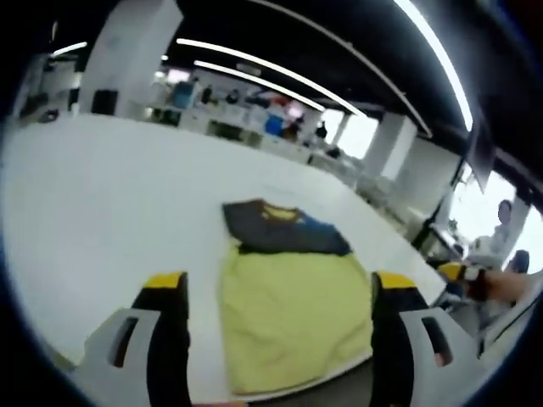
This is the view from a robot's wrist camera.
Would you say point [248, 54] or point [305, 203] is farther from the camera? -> Looks like point [248, 54].
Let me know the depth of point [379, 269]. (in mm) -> Around 435mm.
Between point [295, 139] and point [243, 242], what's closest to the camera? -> point [243, 242]
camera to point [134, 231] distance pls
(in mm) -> That's 234mm.
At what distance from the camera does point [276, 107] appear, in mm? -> Roughly 7010mm.
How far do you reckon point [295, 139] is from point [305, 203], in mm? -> I get 2233mm.
